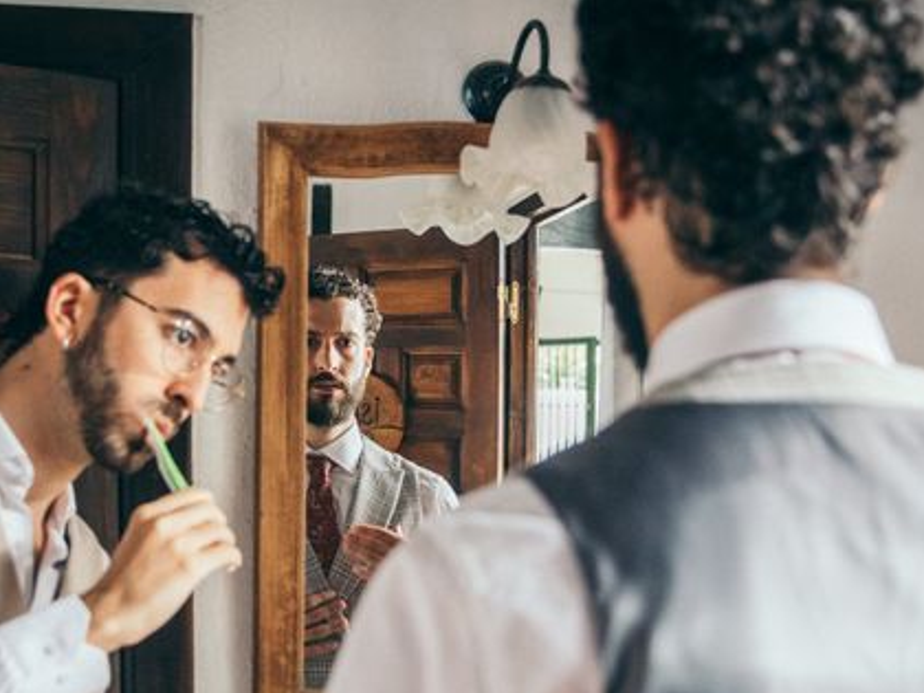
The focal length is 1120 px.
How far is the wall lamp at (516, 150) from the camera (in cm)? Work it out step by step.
Endpoints: (545, 23), (416, 233)
True span ~ 35.9 cm
Apparent span = sqrt((545 - 416)**2 + (233 - 23)**2) = 246 px
Depth = focal length * true span / apparent span = 1120 * 35.9 / 246 = 163.4 cm
